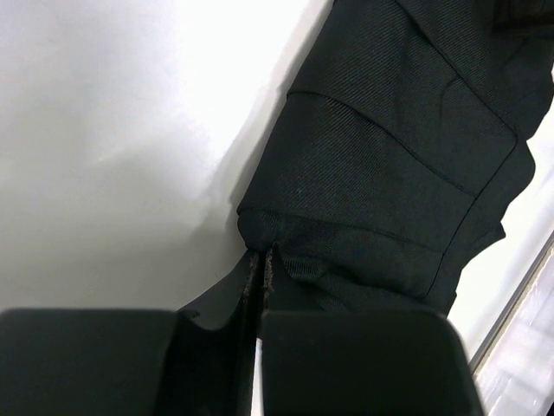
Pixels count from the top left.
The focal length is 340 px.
the camera and the surface at column 62, row 262 more than 230 mm apart? Yes or no?
Answer: No
how far away is the surface at column 190, row 158 from the camera in this shot
Measure in millimeters.
Answer: 123
Nearer to camera: the surface at column 338, row 207, or the surface at column 515, row 50?
Answer: surface at column 338, row 207
Give me the range from the camera to the surface at column 474, row 329. Measure in millimeters.
Answer: 348
How far back from the lens is the surface at column 481, row 175? Measure in millimeters.
Answer: 241
depth from camera for the surface at column 454, row 320
Measure in millimeters.
Answer: 307
